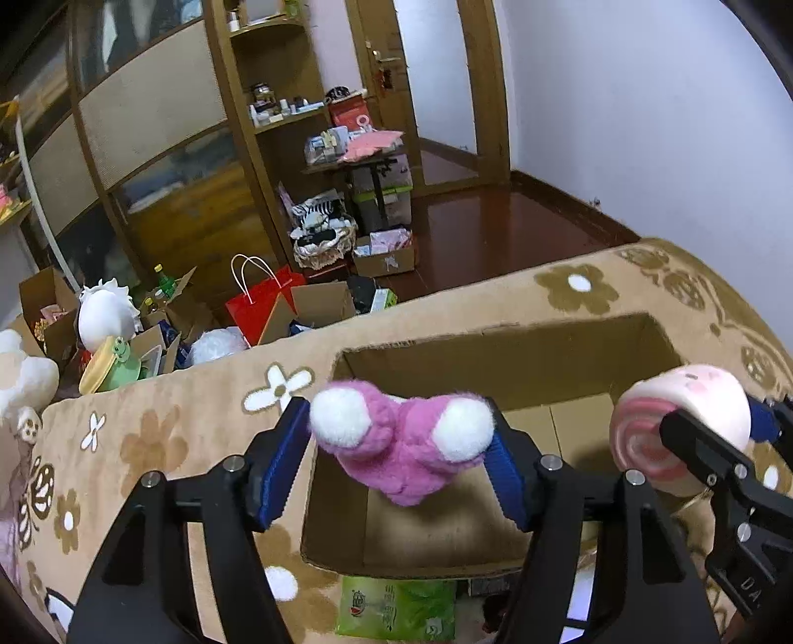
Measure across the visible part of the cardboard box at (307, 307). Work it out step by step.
Actual size ≈ 21.8 cm
Edge pixels: (268, 319), (350, 294)
Size in the image = √((350 − 268)² + (319 − 294)²) = 86 px
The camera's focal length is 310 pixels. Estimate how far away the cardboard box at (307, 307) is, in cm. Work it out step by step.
Depth = focal length × actual size / size in the image = 310 × 21.8 / 86 = 78.6 cm
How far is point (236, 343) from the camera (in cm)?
81.0
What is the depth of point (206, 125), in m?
0.785
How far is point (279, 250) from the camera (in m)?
1.190
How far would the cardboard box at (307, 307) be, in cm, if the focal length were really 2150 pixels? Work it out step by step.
Depth = focal length × actual size / size in the image = 2150 × 21.8 / 86 = 545.0 cm
